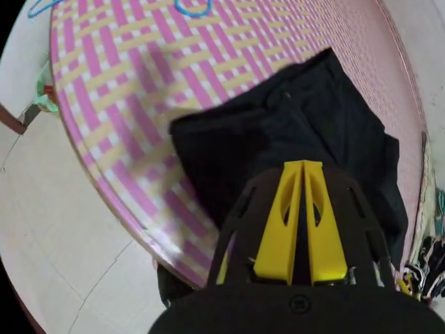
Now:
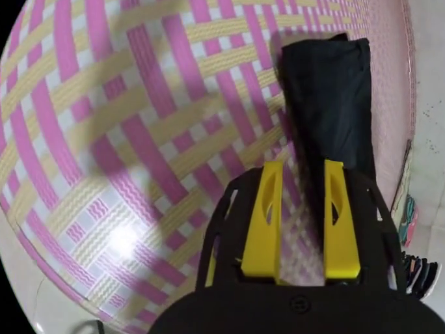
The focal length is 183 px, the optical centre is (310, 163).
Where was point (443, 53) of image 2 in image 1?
[430, 40]
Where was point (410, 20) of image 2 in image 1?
[391, 20]
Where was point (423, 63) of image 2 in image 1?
[415, 56]
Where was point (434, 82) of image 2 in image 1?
[431, 70]
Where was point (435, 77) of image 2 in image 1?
[430, 66]
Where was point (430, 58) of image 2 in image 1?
[420, 49]
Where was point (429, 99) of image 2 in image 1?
[431, 88]
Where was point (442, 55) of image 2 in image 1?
[430, 43]
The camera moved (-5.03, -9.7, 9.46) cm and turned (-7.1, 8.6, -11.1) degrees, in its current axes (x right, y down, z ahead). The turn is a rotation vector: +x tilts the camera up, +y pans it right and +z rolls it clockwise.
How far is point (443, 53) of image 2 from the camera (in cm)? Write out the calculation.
Same point in image 1: (430, 40)
Lens distortion: too large to triangulate
Depth by eye ≈ 126.4 cm
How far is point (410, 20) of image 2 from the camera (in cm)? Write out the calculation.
Same point in image 1: (391, 20)
Lens distortion: too large to triangulate
Depth by eye ≈ 125.1 cm
